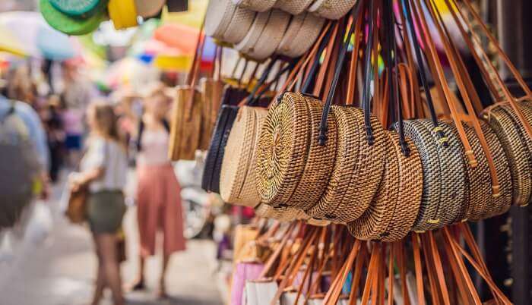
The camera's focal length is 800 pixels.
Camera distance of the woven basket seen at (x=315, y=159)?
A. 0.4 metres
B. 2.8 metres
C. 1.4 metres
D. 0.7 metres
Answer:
C
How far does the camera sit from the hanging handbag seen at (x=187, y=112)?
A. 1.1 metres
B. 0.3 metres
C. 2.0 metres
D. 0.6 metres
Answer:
C
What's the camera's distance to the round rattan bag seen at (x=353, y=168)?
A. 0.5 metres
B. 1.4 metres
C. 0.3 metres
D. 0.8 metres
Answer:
B
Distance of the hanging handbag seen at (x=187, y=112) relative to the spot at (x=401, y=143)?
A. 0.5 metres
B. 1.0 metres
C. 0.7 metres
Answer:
C
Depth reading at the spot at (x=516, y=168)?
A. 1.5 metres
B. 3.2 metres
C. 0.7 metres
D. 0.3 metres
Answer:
A
